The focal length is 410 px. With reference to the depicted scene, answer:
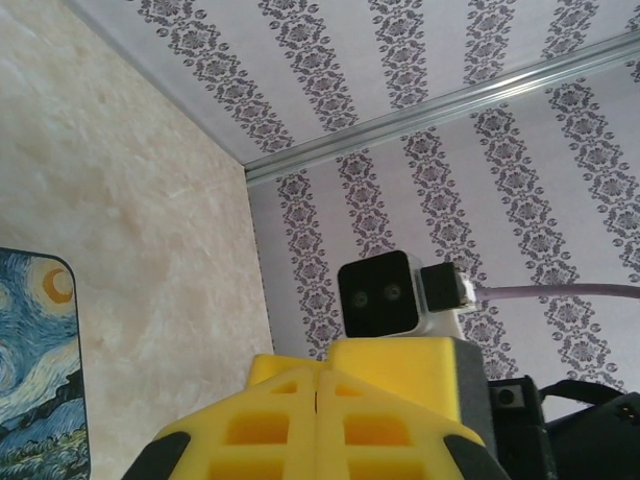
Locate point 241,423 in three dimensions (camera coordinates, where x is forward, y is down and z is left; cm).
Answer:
(7.1, 3.2, 1.4)

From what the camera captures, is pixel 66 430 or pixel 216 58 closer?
pixel 66 430

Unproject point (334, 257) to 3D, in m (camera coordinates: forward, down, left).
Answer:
(0.787, 0.033, -0.027)

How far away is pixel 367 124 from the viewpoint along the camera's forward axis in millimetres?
805

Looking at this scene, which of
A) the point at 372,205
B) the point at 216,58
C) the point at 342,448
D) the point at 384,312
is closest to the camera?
the point at 342,448

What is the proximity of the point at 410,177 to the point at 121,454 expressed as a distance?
2.081ft

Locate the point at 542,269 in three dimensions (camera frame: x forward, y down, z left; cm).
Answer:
(67.6, 4.9, -36.6)

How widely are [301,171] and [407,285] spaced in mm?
677

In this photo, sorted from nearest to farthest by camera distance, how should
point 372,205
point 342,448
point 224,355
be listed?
point 342,448 → point 224,355 → point 372,205

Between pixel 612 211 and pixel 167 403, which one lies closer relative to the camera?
pixel 167 403

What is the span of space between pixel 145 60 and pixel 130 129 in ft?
0.45

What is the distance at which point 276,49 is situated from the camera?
59.1 centimetres

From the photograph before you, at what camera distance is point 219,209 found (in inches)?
25.10

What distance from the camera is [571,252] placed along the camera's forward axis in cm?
67.0

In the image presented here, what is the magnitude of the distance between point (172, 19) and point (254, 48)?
118mm

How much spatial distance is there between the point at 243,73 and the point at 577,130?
577mm

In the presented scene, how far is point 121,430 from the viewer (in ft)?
1.09

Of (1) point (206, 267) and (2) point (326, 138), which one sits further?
(2) point (326, 138)

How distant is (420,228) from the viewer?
75.3 centimetres

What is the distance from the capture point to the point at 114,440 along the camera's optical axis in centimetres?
32.4

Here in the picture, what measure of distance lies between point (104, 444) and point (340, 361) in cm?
29.8

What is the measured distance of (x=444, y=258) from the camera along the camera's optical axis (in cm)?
72.7

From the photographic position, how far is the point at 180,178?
54.7 centimetres
